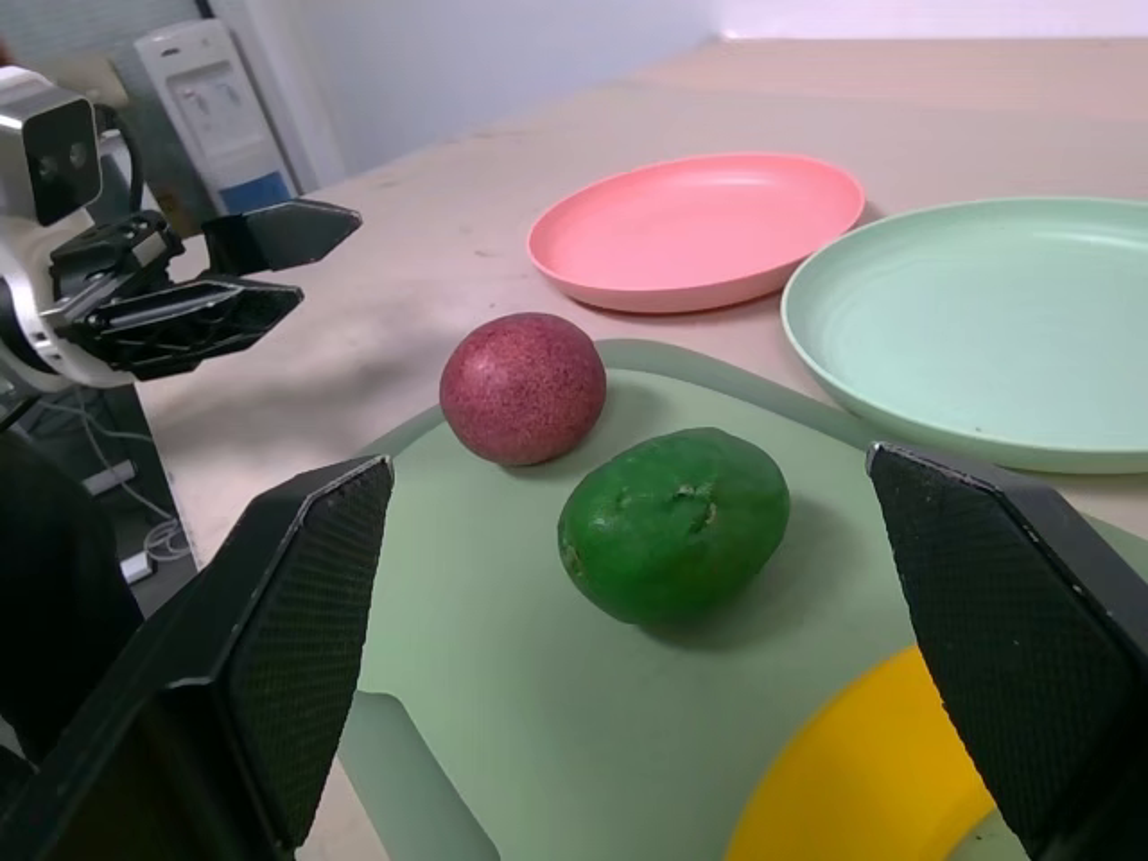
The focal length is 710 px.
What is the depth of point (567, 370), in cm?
25.9
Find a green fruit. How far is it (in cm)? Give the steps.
Pixel: (668, 530)
Opposite edges: (572, 579), (781, 474)
Size in pixels = √((781 − 572)² + (579 − 474)²) = 234 px
Real size ≈ 6.6 cm
Depth = focal length × real size / size in pixels = 710 × 6.6 / 234 = 20.0 cm
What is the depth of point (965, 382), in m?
0.27
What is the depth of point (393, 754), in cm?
19.8
